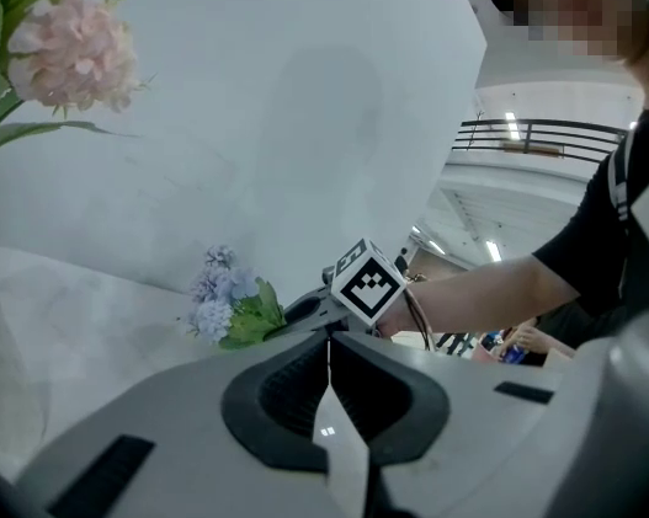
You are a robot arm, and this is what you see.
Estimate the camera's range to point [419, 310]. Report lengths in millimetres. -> Somewhere near 234 mm.
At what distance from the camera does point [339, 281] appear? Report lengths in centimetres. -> Around 20.3 cm.
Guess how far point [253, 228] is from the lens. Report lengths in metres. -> Close to 0.304 m.
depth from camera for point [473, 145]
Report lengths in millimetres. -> The depth is 2189 mm.
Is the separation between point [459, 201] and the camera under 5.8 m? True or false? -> true
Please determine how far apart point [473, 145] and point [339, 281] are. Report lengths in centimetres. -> Somewhere around 363.6 cm.
